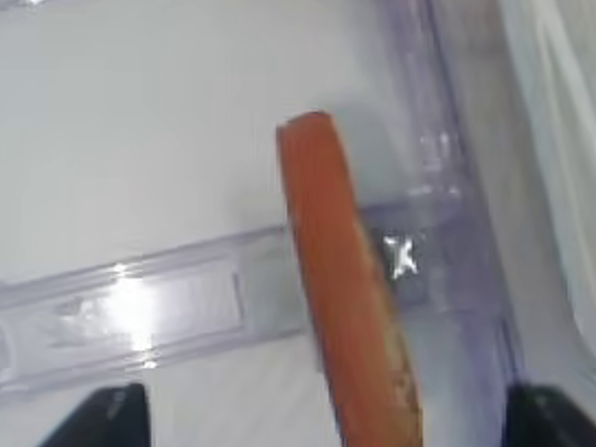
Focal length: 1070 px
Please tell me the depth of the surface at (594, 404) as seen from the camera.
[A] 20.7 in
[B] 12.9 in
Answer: B
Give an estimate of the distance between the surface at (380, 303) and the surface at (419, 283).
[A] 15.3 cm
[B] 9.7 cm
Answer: B
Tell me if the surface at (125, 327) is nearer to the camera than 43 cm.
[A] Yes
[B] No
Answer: A
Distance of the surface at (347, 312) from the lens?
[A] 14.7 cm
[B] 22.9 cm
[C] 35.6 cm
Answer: B
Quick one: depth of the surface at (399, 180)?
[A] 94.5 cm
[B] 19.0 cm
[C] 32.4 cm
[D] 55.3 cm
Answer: C
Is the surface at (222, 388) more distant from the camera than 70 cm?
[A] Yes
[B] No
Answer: B
